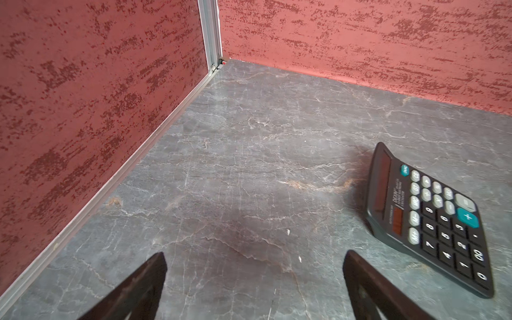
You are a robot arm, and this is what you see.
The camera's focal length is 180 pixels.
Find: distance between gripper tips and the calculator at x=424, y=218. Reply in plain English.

The separation between the fingertips and the calculator at x=424, y=218 measures 0.229 metres.

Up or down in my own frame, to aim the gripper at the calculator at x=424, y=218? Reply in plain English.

To aim directly at the calculator at x=424, y=218, the end effector must shift, in its own frame, down.

